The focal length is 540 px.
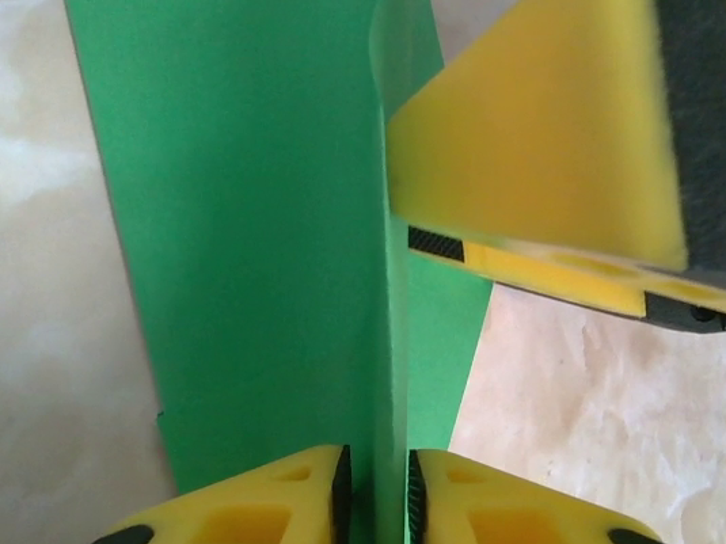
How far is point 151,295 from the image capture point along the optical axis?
3.60 inches

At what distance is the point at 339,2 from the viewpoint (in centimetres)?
12.1

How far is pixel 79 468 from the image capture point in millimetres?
81

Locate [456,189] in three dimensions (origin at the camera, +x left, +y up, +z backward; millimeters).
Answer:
(-12, 11, -70)

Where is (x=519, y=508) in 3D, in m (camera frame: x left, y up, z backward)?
(-0.021, -0.032, -0.070)

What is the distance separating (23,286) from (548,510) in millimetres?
82

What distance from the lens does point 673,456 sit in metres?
0.20

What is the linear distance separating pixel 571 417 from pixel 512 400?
31mm

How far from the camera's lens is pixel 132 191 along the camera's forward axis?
3.61 inches

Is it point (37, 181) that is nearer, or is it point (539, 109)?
point (539, 109)

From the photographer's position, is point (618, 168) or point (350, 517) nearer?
point (618, 168)

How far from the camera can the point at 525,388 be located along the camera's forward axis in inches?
6.02

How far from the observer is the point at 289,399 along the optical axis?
10.0 centimetres

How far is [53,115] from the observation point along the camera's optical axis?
0.09m

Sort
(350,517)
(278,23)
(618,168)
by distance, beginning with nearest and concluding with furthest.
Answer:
(618,168) < (350,517) < (278,23)

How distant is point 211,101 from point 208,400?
0.06 metres
